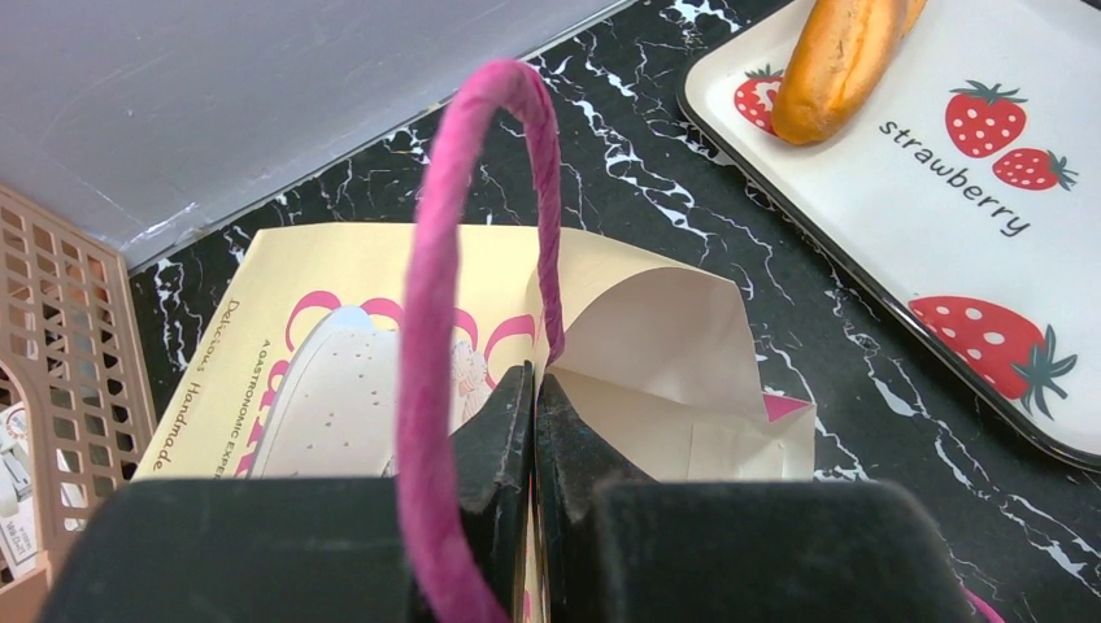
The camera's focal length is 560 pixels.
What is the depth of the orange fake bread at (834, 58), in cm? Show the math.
True size ≈ 5.6 cm
Edge pixels: (800, 37), (876, 84)
Apparent size = √((876 - 800)² + (84 - 37)²) = 89 px
Depth = focal length × true size / apparent size = 560 × 5.6 / 89 = 35.2 cm
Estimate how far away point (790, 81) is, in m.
0.354
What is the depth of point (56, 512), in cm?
27.9
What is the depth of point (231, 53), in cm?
37.7
